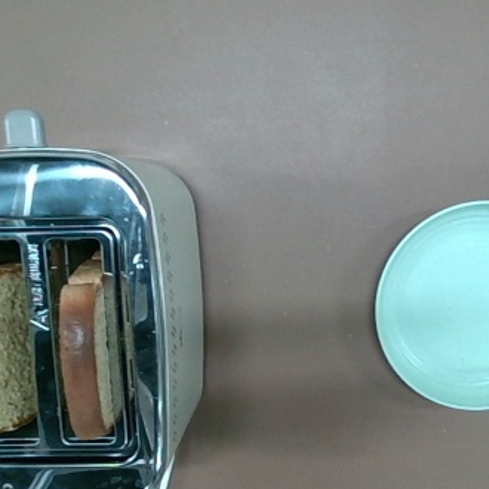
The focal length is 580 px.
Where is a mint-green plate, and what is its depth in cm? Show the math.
Pixel: (483, 300)
Opposite edges: (481, 202), (481, 409)
Size in pixels = 409 - 202 = 207 px
Real size ~ 19.9 cm
Distance from the camera = focal length * real size / size in pixels = 580 * 19.9 / 207 = 55.8 cm
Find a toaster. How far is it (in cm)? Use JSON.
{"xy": [42, 208], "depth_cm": 35.7}
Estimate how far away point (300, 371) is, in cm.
56.6
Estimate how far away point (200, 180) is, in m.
0.534
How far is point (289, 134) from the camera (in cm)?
52.7
